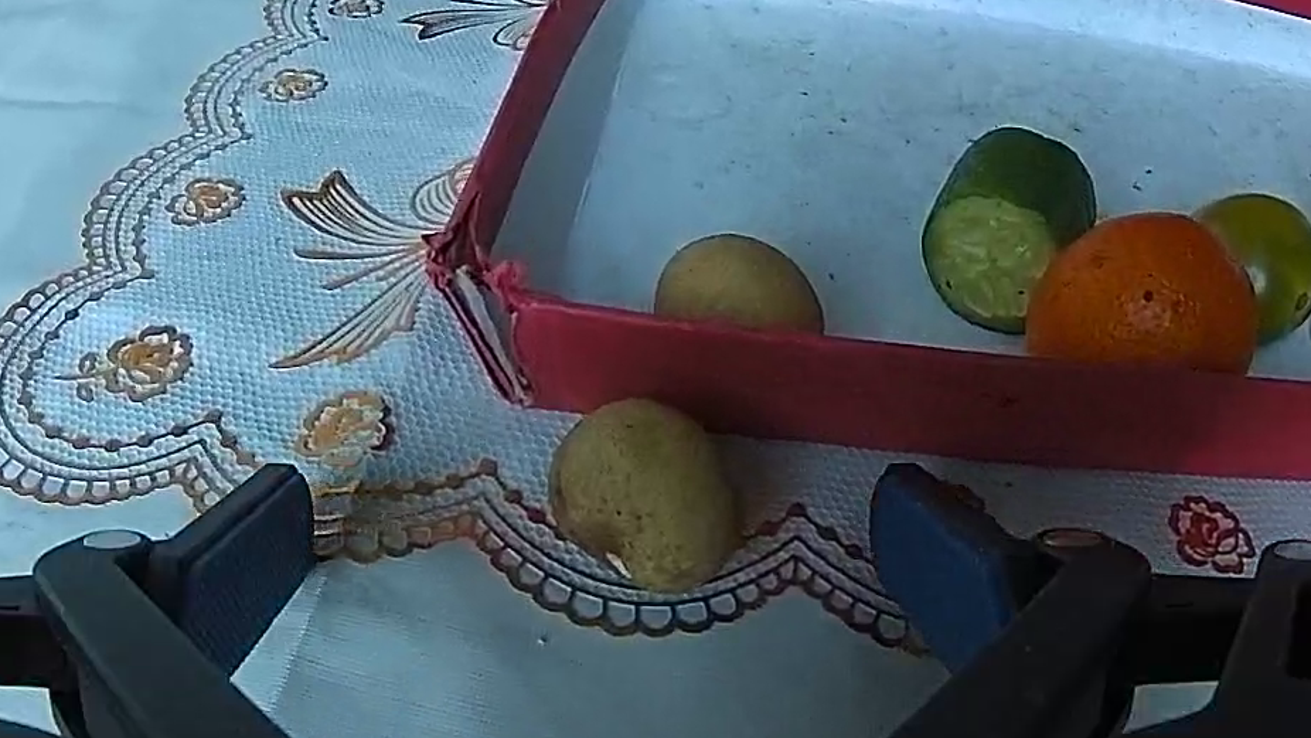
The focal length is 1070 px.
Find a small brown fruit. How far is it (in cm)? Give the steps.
Position in the image: (739, 281)
Endpoints: (661, 272), (814, 290)
Apparent size = √((814 - 661)² + (290 - 272)²) = 154 px
Actual size ≈ 2.7 cm
Distance from the camera = focal length · actual size / apparent size = 1070 · 2.7 / 154 = 18.8 cm
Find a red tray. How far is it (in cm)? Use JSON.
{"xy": [1100, 419], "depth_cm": 16.2}
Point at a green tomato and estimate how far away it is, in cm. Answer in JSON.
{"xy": [1267, 254], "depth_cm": 18.6}
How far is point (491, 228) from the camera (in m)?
0.19
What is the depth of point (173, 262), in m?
0.22
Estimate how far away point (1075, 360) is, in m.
0.15
